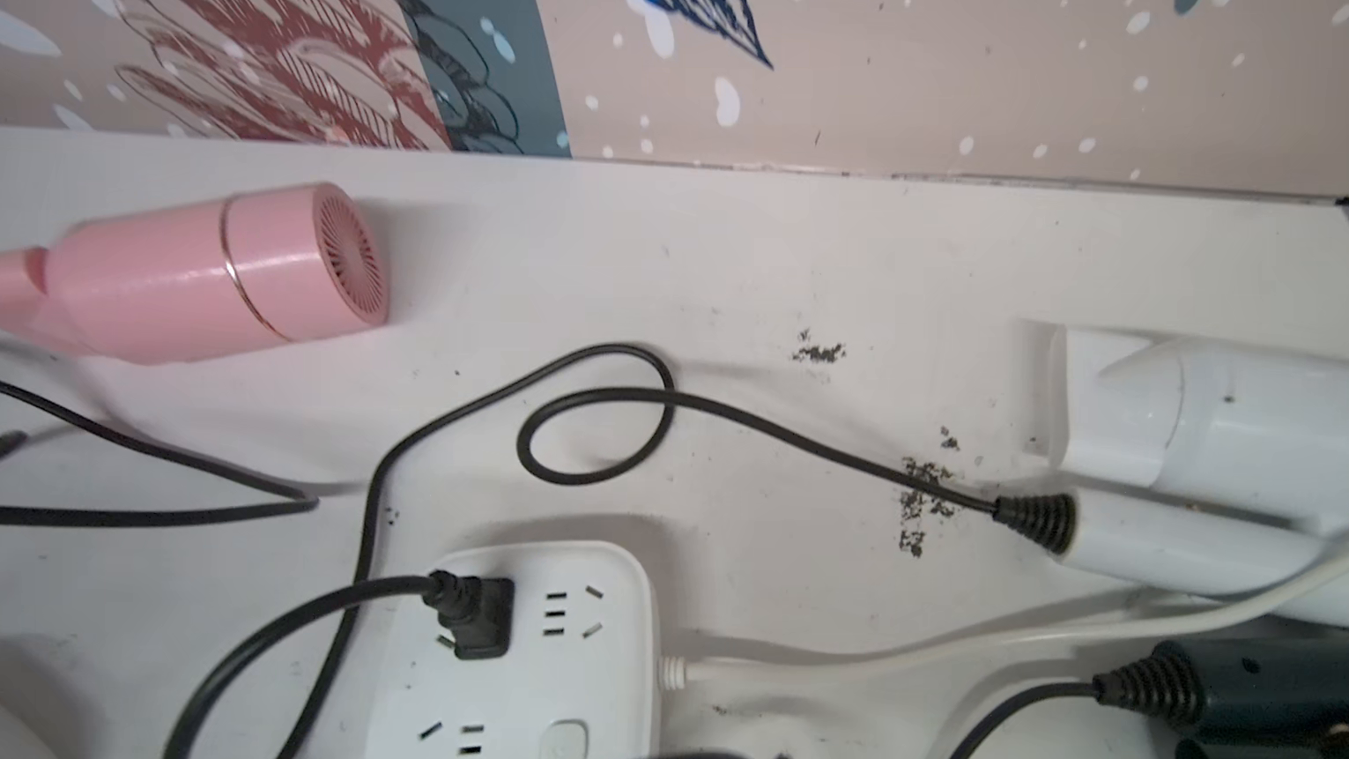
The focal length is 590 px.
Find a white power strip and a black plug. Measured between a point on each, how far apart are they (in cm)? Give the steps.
White power strip: pixel (486, 730), depth: about 20.5 cm
Black plug: pixel (469, 601), depth: about 19.7 cm
Offset across the image: about 4.3 cm
Depth offset = 20.5 - 19.7 = 0.8 cm
Straight-line distance = sqrt(offset across the image^2 + depth offset^2) = sqrt(4.3^2 + 0.8^2) = 4.4 cm
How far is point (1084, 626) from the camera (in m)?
0.241
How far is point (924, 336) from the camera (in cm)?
32.8
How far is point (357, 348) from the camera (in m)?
0.319
